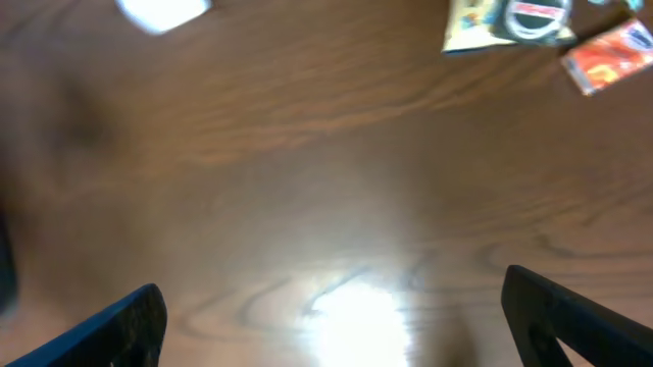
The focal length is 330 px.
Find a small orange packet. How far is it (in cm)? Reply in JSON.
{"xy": [615, 54], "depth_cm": 35.6}
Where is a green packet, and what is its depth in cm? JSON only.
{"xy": [467, 39], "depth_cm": 39.0}
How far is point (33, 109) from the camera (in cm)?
50.8
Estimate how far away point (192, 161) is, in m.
0.47
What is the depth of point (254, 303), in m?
0.47
